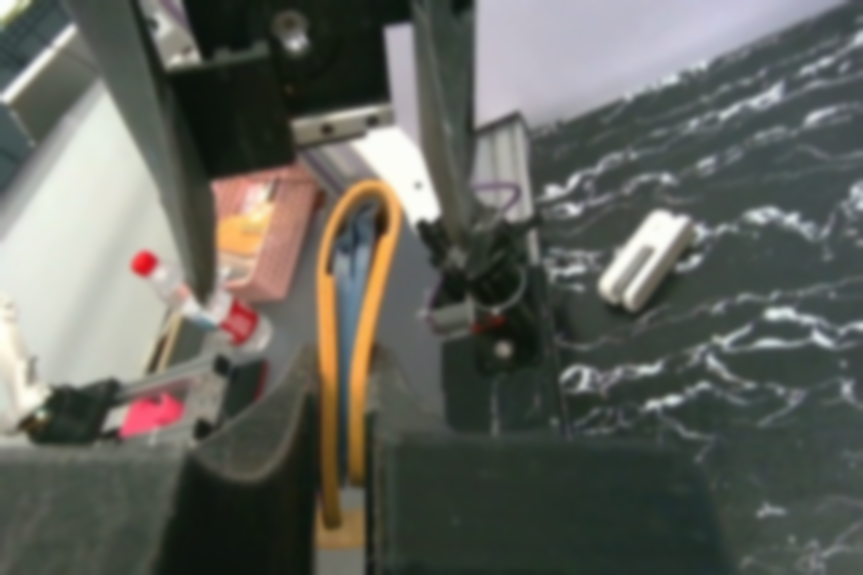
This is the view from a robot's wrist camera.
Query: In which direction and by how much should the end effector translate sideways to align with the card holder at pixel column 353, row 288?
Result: Right by 2 mm.
